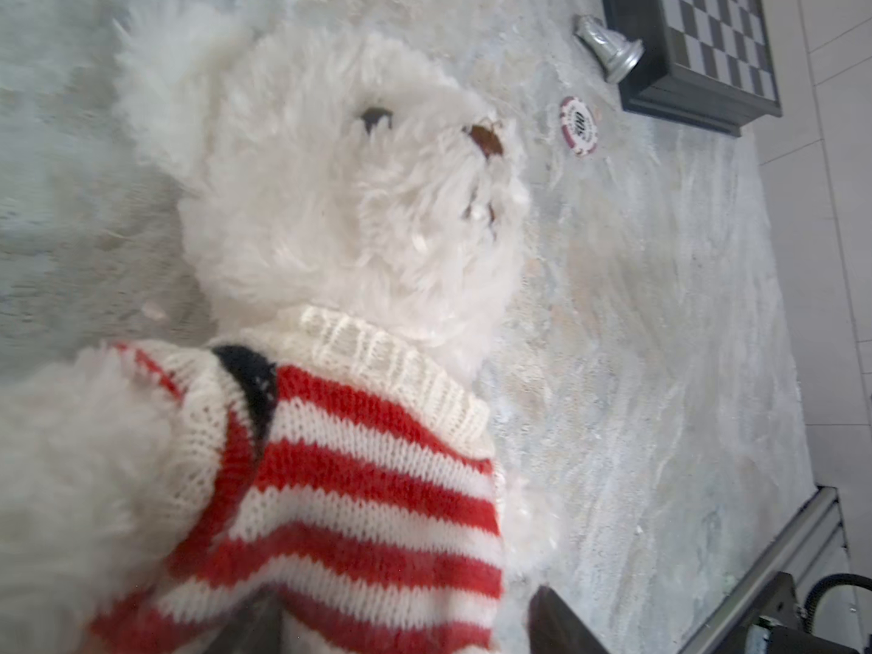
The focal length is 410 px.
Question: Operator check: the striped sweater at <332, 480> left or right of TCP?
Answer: Left, no doubt.

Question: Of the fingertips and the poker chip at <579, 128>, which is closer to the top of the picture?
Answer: The poker chip at <579, 128> is nearer the top of the picture than the fingertips.

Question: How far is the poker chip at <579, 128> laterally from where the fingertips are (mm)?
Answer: Just about 136 mm right.

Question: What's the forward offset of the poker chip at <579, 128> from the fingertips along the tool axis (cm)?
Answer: 28.7 cm ahead.

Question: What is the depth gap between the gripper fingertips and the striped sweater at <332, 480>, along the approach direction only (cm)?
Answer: Still 1.3 cm.

